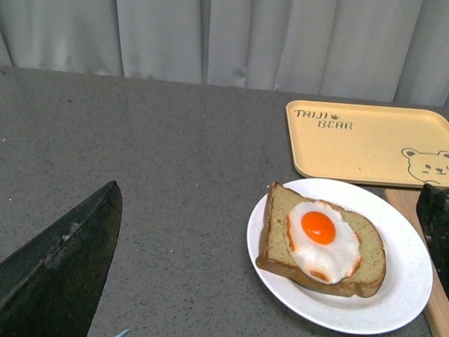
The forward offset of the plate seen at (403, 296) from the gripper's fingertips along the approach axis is 14.3cm.
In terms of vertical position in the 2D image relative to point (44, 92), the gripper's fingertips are further down.
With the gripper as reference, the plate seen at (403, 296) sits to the right.
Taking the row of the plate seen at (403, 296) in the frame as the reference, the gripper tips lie above it.
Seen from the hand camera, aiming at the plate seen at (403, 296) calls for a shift down.
